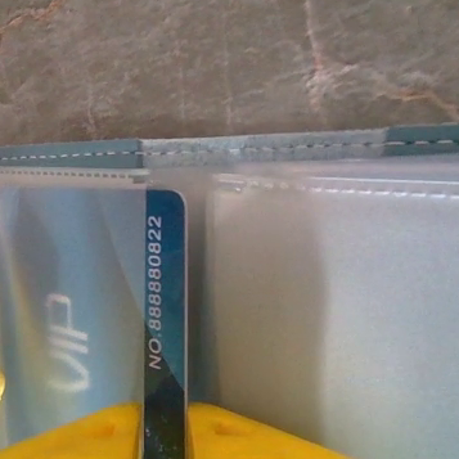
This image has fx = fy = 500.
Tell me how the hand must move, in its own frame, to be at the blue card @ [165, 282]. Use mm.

left: 0, up: 28, forward: 6

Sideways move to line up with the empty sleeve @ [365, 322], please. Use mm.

right: 30

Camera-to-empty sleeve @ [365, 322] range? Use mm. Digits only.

75

